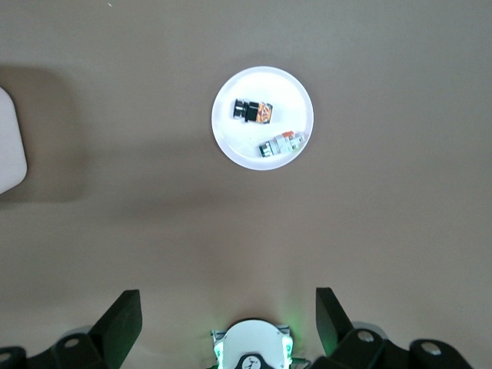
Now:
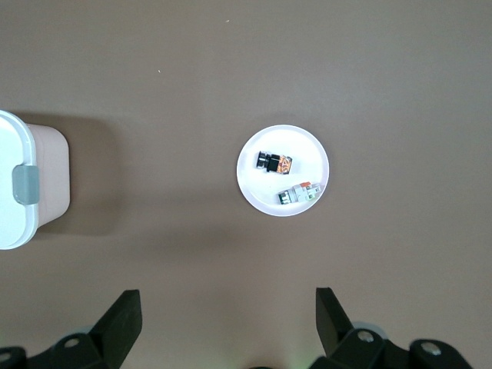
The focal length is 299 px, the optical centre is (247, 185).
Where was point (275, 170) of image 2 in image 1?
[254, 119]
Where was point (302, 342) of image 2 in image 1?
[289, 293]
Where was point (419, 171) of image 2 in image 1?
[409, 114]
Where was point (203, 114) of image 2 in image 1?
[168, 58]
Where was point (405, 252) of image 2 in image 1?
[392, 200]
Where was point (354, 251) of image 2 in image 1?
[340, 202]
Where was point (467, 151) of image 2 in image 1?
[462, 90]
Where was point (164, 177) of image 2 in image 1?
[130, 133]
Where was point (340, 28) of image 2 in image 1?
out of view
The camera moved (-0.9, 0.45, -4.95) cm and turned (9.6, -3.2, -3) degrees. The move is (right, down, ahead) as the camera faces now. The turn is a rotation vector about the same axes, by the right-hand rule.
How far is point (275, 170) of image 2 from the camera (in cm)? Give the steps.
In image 1: (254, 119)
Lens distortion: small
Corrected for the turn = (254, 119) rotated by (-9.6, 3.2, 3) degrees = (273, 171)
Shift in x = 273 - 275 = -2 px, too small to triangulate
Estimated depth ≈ 59.1 cm
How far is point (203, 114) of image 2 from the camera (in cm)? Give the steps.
In image 1: (168, 58)
Lens distortion: small
Corrected for the turn = (168, 58) rotated by (-9.6, 3.2, 3) degrees = (194, 112)
Shift in x = 194 - 203 = -9 px, too small to triangulate
Estimated depth ≈ 60.7 cm
